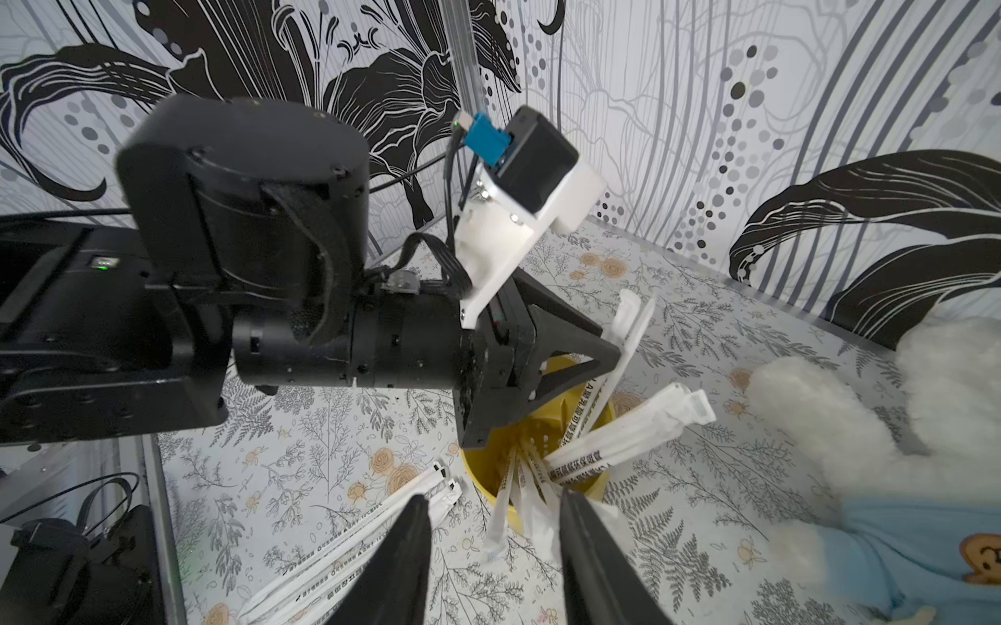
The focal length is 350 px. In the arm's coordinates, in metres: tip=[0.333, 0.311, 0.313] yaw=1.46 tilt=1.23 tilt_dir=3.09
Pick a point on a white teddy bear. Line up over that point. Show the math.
White teddy bear: pixel (908, 558)
Going straight down, the gripper lands at: (550, 620)
Error right in the picture ≈ 0.253 m
Error up in the picture ≈ 0.025 m
Picture right, in the arm's axes = (cos(yaw), sin(yaw)) = (cos(1.46), sin(1.46)) = (0.111, 0.994)
Picture up, in the arm's axes = (-sin(yaw), cos(yaw)) = (-0.994, 0.111)
Move = error right · picture right + error up · picture up = 0.253 · (0.111, 0.994) + 0.025 · (-0.994, 0.111) = (0.003, 0.254) m
Target = tip + move = (0.333, 0.311) + (0.003, 0.254) = (0.336, 0.565) m
Length of the move = √(0.003² + 0.254²) = 0.254 m
Lined up before moving (within 0.02 m)? 0.254 ≥ 0.02, so no
